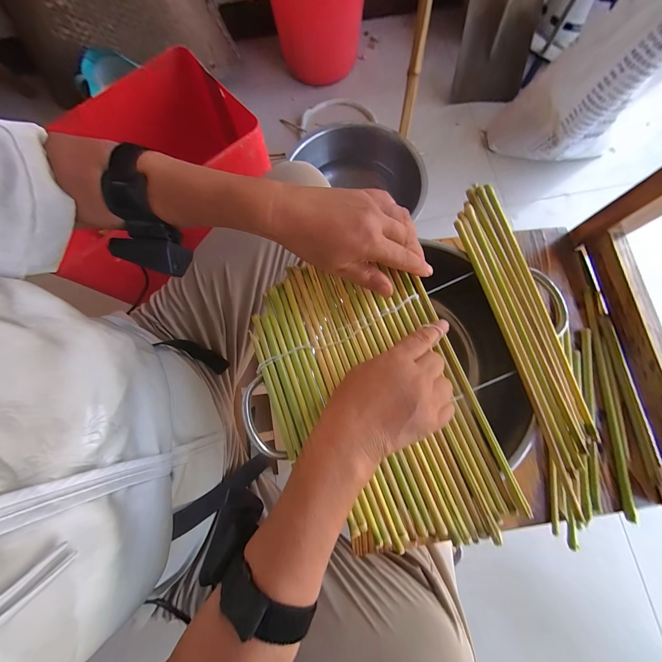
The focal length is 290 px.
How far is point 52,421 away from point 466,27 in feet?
4.58

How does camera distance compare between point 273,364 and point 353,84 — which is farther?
point 353,84

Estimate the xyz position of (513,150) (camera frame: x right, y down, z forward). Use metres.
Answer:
(0.562, -0.554, 0.883)

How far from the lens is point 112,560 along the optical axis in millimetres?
187

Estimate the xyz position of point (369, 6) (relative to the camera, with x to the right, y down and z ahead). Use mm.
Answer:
(134, -1138, 1005)

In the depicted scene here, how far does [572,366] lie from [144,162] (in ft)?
1.61

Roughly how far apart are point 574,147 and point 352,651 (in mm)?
1203

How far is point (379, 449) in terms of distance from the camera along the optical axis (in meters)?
0.22

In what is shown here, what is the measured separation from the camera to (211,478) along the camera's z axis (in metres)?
0.33

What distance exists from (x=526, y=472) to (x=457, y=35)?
1586 mm

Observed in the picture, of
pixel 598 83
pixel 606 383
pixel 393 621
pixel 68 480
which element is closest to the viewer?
pixel 68 480

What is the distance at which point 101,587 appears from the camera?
6.94 inches

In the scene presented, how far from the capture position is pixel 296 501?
0.20m

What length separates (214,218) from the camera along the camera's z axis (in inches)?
9.69

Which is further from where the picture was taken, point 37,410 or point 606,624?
point 606,624

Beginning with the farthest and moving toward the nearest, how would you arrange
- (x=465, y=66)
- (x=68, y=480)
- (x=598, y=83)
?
(x=465, y=66) > (x=598, y=83) > (x=68, y=480)

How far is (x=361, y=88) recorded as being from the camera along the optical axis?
1.04m

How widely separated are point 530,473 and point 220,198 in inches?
17.06

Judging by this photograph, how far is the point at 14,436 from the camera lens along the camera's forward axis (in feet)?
0.53

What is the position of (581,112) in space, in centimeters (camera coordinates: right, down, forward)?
(62.8, -54.9, 72.1)

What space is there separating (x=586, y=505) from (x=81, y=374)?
50.0cm

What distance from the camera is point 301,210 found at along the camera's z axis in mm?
226
